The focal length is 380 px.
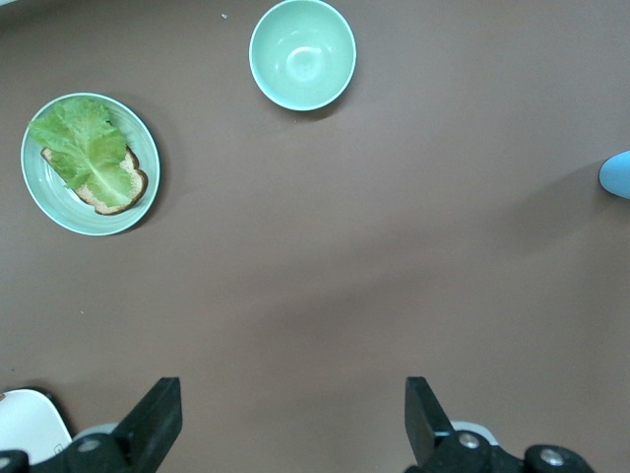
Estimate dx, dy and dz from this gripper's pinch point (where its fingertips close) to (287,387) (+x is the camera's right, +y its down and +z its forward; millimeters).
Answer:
(-38, 172, 444)

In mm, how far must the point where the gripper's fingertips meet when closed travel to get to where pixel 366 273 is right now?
417

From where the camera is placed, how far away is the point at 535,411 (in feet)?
1.97

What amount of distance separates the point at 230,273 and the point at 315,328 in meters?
0.15

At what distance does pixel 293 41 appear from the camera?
50.9cm

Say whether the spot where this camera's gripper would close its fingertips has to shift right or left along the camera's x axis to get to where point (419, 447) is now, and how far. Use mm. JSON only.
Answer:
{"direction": "right", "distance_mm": 44}

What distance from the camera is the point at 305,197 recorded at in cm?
55.8

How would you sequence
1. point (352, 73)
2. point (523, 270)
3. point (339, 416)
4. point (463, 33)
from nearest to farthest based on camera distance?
point (352, 73), point (463, 33), point (523, 270), point (339, 416)

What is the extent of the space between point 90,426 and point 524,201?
30.58 inches

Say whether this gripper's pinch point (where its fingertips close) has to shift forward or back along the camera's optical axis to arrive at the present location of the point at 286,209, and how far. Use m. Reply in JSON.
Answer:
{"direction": "forward", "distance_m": 0.397}

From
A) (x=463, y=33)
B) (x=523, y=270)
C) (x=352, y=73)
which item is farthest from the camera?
(x=523, y=270)

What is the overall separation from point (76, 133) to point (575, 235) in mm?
723

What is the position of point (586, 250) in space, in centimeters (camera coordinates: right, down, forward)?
(39.4, 1.5, 55.5)

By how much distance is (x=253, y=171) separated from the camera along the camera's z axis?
1.819 ft

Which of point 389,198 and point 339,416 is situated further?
point 339,416

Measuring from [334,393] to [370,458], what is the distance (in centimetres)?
13.1

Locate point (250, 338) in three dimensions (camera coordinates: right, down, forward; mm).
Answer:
(-106, 153, 597)

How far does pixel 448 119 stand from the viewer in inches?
20.97

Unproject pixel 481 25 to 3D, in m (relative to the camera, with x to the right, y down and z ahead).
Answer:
(0.221, -0.291, 0.511)

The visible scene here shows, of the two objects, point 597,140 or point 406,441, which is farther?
point 406,441

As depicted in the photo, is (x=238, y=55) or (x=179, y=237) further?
(x=179, y=237)

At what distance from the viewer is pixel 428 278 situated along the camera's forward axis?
57.0 cm

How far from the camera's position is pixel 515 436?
0.61 metres

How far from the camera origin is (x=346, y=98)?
0.53 m

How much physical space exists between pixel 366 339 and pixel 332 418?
0.15m

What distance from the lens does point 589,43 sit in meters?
0.51

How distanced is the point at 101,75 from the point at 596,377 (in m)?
0.87
